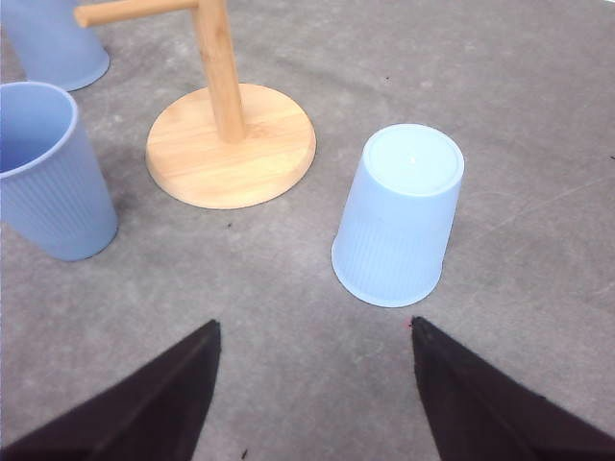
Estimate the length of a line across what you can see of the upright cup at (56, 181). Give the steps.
Physical span: about 12.4 cm
Edges: (50, 84), (62, 260)
Span in the image = sqrt((62 - 50)^2 + (260 - 84)^2) = 176 px
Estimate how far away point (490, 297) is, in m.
0.316
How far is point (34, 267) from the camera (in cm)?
32.4
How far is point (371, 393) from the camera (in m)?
0.276
